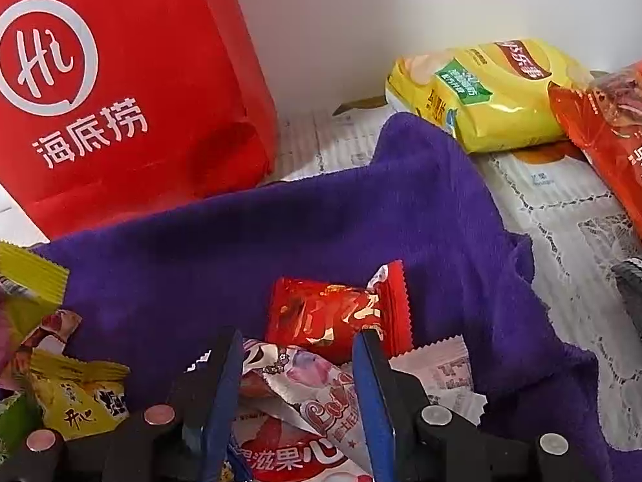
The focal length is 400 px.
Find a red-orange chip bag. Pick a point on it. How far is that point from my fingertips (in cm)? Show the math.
Where the fingertips would meet: pixel (300, 346), depth ~ 12.9 cm
Red-orange chip bag: pixel (320, 318), depth ~ 16.7 cm
Forward = object depth - fingertip depth = 16.7 - 12.9 = 3.8 cm
Right of the fingertips ~ 0.9 cm
Down from the fingertips ~ -0.2 cm
Distance = sqrt(forward**2 + right**2 + down**2) = sqrt(3.8**2 + 0.9**2 + (-0.2)**2) = 3.9 cm
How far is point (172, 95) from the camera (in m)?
0.225
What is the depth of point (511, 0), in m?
0.284
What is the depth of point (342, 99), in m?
0.357
